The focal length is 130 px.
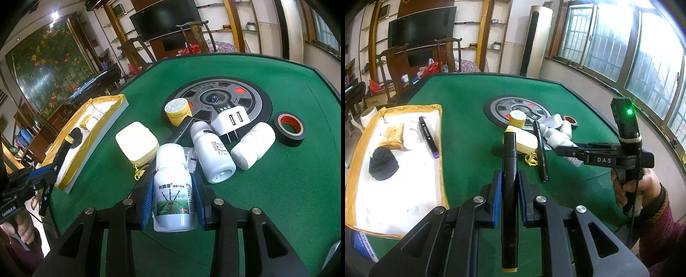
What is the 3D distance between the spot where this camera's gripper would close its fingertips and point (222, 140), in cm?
8.9

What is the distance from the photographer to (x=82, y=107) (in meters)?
0.37

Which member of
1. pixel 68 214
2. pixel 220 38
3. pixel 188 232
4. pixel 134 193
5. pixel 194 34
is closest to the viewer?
pixel 134 193

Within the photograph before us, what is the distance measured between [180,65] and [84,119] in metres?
0.41

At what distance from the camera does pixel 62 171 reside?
9.77 inches

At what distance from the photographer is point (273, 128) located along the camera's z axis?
0.15 metres

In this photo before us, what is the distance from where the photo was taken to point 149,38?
1810 mm

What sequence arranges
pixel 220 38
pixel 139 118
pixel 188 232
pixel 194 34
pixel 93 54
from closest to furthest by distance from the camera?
pixel 188 232, pixel 139 118, pixel 194 34, pixel 220 38, pixel 93 54

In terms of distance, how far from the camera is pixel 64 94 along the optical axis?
6.286ft

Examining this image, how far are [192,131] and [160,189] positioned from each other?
0.09 meters

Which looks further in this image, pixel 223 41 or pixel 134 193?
pixel 223 41

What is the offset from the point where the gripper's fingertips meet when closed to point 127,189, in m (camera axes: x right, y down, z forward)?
(-0.062, 0.027, 0.037)

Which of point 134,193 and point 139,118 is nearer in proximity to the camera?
point 134,193

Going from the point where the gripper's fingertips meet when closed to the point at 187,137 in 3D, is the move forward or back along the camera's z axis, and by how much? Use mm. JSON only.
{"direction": "forward", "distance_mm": 61}

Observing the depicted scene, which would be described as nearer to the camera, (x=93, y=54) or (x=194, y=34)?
(x=194, y=34)

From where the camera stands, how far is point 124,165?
0.655 feet

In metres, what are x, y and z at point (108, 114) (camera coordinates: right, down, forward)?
(-0.153, -0.072, 0.292)

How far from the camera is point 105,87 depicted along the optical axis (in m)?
1.54

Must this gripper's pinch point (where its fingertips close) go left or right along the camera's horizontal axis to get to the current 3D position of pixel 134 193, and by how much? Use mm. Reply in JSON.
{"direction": "left", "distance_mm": 27}

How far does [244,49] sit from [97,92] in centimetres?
217.9

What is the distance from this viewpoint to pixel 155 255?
10.1 centimetres

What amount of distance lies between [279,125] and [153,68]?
59.0 cm

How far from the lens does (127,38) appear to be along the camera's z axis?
6.512 ft

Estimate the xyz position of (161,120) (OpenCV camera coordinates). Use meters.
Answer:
(-0.018, -0.043, 0.242)

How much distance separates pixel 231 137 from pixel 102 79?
1.85 metres

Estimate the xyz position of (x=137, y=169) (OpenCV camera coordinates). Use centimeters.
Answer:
(-4.1, 3.2, 15.8)

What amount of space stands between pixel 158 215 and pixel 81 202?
0.18 metres
